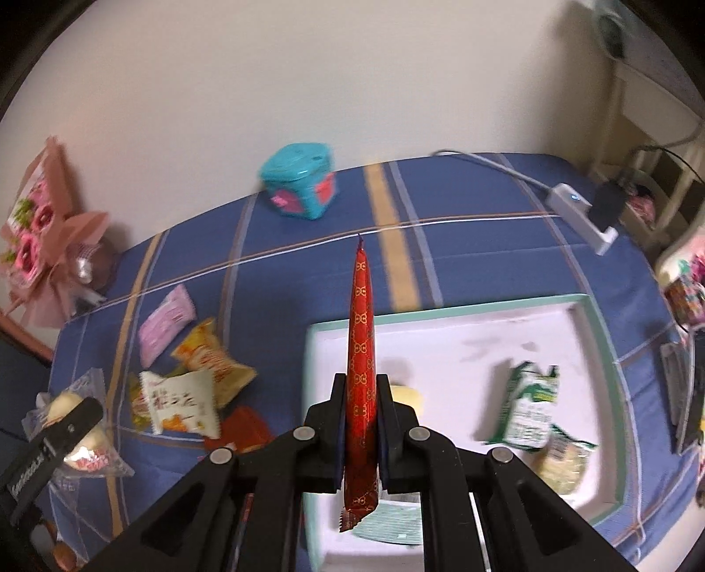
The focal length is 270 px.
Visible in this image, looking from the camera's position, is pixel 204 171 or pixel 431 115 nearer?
pixel 431 115

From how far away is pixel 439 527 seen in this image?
0.042 meters

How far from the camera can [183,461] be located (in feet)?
0.732

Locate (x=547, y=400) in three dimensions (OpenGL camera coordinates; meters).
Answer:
(0.160, -0.076, -0.178)

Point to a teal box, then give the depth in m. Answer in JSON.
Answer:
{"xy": [300, 181], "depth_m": 0.294}

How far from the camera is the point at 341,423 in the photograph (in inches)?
3.41

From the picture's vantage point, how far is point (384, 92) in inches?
11.80

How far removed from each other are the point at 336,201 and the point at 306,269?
0.410 feet

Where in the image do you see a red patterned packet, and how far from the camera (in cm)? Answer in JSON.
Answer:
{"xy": [362, 352], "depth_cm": 10.8}

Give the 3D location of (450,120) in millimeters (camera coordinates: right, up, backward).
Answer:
(150, 306, -341)

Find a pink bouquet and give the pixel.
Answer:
[40, 238]

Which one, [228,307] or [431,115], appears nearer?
[228,307]

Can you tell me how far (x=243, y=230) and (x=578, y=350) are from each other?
18.34 inches

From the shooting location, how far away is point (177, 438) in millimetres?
236

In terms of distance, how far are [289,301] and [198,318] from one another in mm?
132

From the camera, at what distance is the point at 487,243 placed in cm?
29.4

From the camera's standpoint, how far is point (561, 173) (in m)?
0.350

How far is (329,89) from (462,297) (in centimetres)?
33.5

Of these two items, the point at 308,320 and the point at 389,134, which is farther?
the point at 389,134

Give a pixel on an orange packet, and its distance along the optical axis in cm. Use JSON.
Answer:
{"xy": [212, 359], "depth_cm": 23.5}

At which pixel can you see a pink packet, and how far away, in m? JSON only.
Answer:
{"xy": [166, 324], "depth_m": 0.280}

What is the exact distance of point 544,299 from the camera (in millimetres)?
222

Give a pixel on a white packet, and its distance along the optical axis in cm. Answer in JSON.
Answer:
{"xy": [181, 405], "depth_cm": 20.5}
